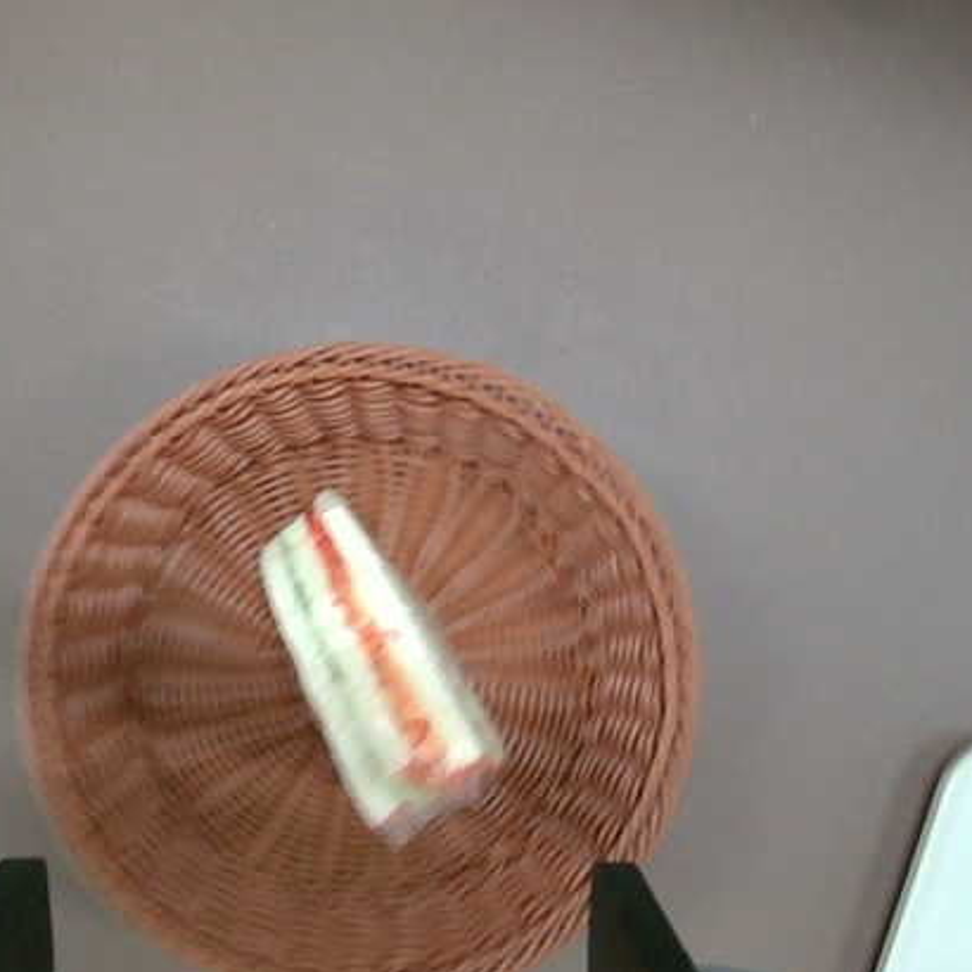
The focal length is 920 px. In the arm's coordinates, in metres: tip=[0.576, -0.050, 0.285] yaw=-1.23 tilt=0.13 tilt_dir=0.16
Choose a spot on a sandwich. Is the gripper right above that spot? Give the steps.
Sandwich: at (378, 674)
Where the gripper would land: (349, 702)
Error right in the picture ≈ 0.011 m
Error up in the picture ≈ 0.010 m
Picture right, in the arm's axes = (cos(yaw), sin(yaw)) = (cos(-1.23), sin(-1.23)) = (0.334, -0.942)
Picture up, in the arm's axes = (-sin(yaw), cos(yaw)) = (0.942, 0.334)
Move = error right × picture right + error up × picture up = 0.011 × (0.334, -0.942) + 0.010 × (0.942, 0.334) = (0.013, -0.007) m
Target = tip + move = (0.576, -0.050) + (0.013, -0.007) = (0.589, -0.057) m
Length of the move = √(0.013² + (-0.007)²) = 0.015 m
Lined up (within 0.02 m)? 0.015 < 0.02, so yes
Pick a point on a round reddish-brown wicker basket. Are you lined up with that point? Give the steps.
Round reddish-brown wicker basket: at (150, 714)
Where the gripper would land: (349, 702)
Error right in the picture ≈ -0.097 m
Error up in the picture ≈ -0.022 m
Picture right, in the arm's axes = (cos(yaw), sin(yaw)) = (cos(-1.23), sin(-1.23)) = (0.334, -0.942)
Picture up, in the arm's axes = (-sin(yaw), cos(yaw)) = (0.942, 0.334)
Move = error right × picture right + error up × picture up = -0.097 × (0.334, -0.942) + (-0.022) × (0.942, 0.334) = (-0.053, 0.084) m
Target = tip + move = (0.576, -0.050) + (-0.053, 0.084) = (0.523, 0.034) m
Length of the move = √((-0.053)² + 0.084²) = 0.099 m
Lined up (within 0.02 m)? 0.099 ≥ 0.02, so no
